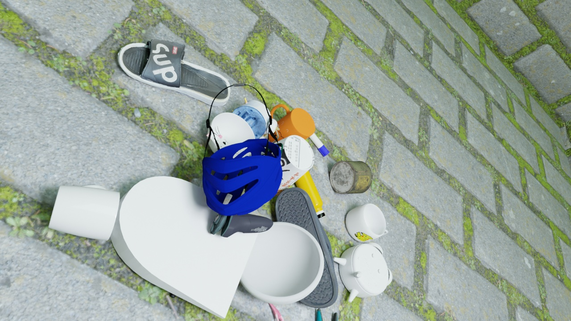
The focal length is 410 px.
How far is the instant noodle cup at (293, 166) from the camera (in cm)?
94.6
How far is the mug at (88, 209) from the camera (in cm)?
66.8
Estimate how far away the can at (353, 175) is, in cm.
110.9
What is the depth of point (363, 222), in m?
1.05
